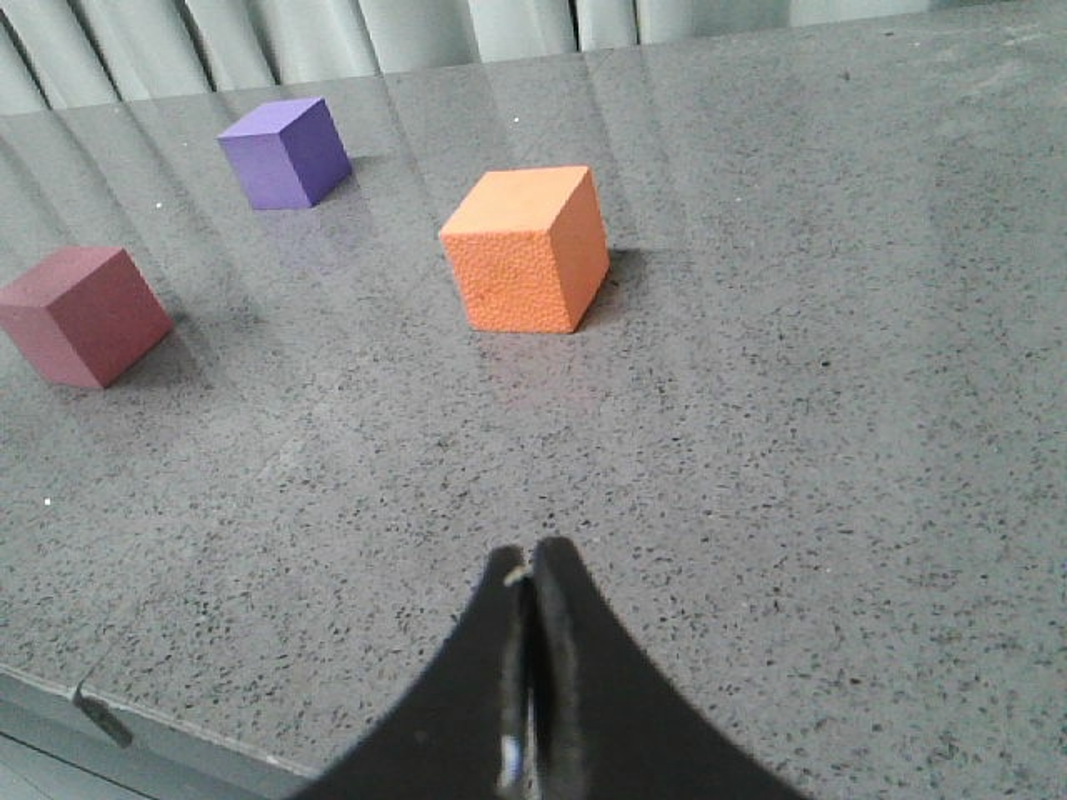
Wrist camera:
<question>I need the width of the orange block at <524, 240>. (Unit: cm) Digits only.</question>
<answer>8.4</answer>
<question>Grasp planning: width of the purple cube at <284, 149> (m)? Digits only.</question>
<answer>0.079</answer>
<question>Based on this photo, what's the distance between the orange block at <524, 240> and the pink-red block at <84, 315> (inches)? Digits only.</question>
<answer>10.0</answer>
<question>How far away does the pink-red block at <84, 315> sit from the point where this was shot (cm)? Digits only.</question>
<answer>45.3</answer>
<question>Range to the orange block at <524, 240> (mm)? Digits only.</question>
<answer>378</answer>
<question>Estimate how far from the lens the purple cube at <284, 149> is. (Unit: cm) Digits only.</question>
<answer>57.5</answer>
